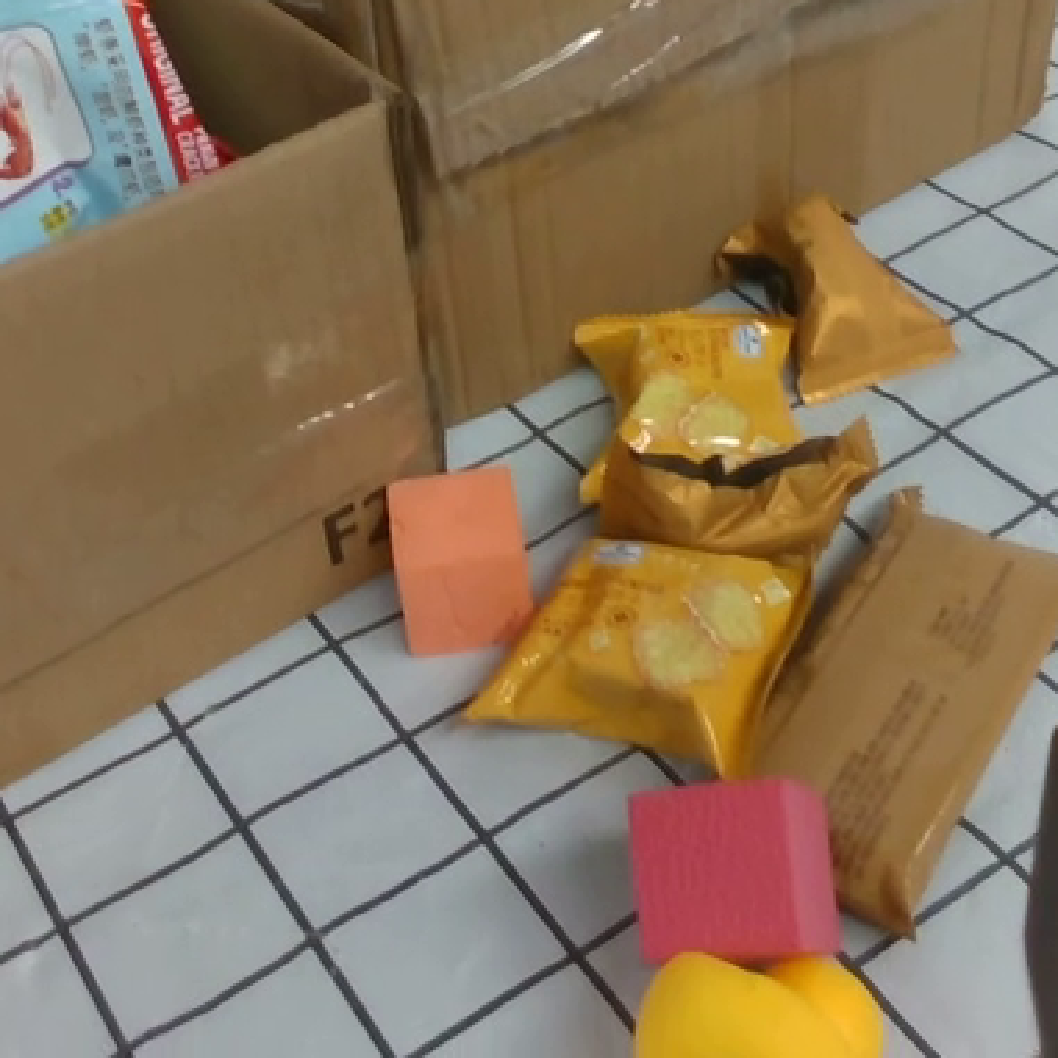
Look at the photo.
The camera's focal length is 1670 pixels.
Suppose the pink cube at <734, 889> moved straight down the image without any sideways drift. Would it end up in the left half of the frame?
No.
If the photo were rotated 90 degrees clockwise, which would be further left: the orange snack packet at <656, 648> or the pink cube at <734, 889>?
The pink cube.
